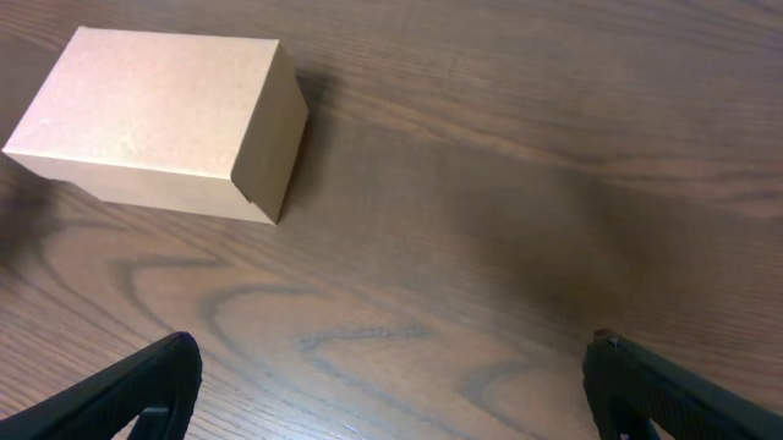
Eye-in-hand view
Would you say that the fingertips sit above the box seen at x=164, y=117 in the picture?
No.
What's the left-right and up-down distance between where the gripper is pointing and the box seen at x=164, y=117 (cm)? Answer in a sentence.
Before approaching the box, the arm must first move 17.4 cm to the left and 1.6 cm up.
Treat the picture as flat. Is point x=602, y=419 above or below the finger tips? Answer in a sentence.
In the picture, point x=602, y=419 is below the finger tips.
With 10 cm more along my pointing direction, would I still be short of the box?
Yes
